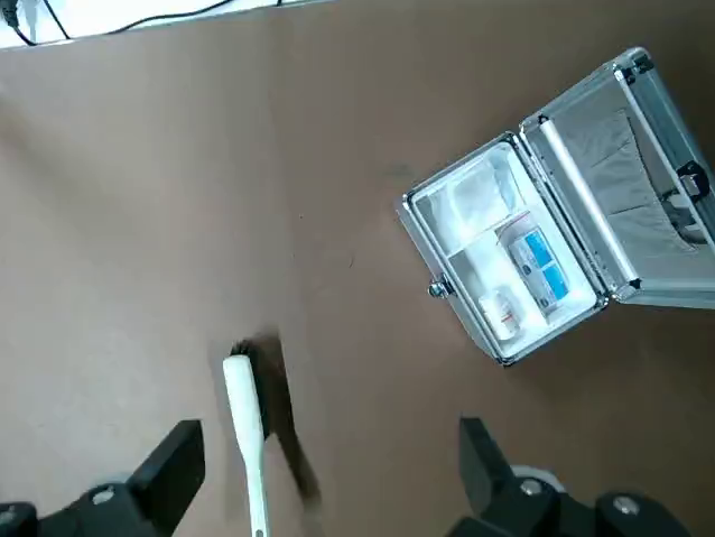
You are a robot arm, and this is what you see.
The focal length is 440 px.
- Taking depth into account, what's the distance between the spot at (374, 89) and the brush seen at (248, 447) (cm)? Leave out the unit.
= 53.7
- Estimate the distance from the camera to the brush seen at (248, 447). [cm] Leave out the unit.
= 59.1
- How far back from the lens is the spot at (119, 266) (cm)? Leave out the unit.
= 63.9
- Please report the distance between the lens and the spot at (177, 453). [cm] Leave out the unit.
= 11.9
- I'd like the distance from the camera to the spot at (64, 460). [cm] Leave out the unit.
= 65.3
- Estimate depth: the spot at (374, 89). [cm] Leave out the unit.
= 63.0
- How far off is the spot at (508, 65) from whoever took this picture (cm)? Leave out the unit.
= 63.0
